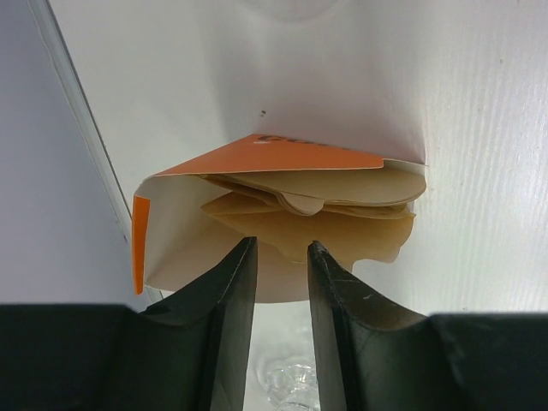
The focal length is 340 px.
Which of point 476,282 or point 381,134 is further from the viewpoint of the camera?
point 476,282

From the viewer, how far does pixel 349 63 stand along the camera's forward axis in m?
0.208

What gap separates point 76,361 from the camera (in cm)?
3.1

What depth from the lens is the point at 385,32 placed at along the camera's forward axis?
0.195 m

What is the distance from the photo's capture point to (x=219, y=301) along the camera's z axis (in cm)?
8.0

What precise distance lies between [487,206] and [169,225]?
0.204 meters

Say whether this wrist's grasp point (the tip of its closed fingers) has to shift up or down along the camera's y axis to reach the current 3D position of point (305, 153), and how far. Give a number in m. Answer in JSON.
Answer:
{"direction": "up", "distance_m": 0.047}

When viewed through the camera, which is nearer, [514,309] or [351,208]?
[351,208]

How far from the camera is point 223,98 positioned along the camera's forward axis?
0.242 meters

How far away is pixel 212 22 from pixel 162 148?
10.7 cm

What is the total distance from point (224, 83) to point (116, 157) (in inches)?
5.03

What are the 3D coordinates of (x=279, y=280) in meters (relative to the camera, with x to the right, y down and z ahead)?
(0.001, 0.035, 0.159)

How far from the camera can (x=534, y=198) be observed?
213 mm

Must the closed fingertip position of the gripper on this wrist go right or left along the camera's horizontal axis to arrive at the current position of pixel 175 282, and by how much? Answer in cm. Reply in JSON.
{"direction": "left", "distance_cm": 4.8}

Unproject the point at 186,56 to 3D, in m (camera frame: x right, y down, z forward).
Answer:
(-0.065, -0.106, 0.235)

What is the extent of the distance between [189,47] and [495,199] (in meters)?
0.232

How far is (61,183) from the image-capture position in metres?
0.333

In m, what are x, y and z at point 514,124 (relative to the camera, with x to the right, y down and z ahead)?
(0.141, -0.049, 0.197)

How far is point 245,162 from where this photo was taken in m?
0.148

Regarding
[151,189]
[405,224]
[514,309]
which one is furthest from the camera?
[514,309]

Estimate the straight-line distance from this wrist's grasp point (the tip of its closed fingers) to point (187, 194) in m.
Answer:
0.049

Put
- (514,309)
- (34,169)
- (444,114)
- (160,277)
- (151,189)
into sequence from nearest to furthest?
1. (151,189)
2. (160,277)
3. (444,114)
4. (514,309)
5. (34,169)

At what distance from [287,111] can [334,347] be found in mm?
191

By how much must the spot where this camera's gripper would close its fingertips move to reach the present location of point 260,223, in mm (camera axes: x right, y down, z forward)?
(-10, -10, 14)

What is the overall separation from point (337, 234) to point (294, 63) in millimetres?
115

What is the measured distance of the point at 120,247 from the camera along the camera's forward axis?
1.325 feet

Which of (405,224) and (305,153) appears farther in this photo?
(405,224)
